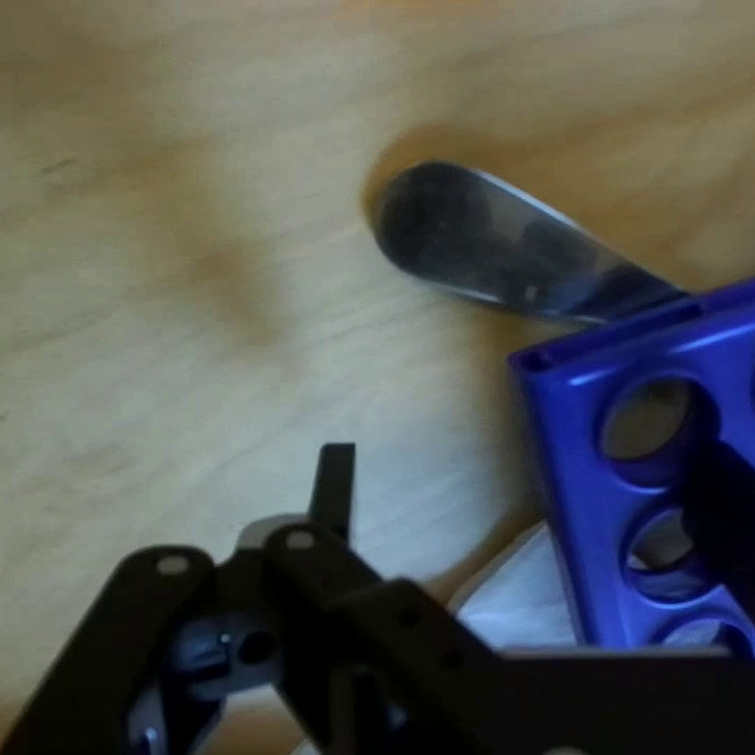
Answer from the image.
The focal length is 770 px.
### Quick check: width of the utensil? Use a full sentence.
From the image, the width of the utensil is estimated at 23 millimetres.

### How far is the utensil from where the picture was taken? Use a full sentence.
The utensil has a depth from the camera of 162 millimetres.

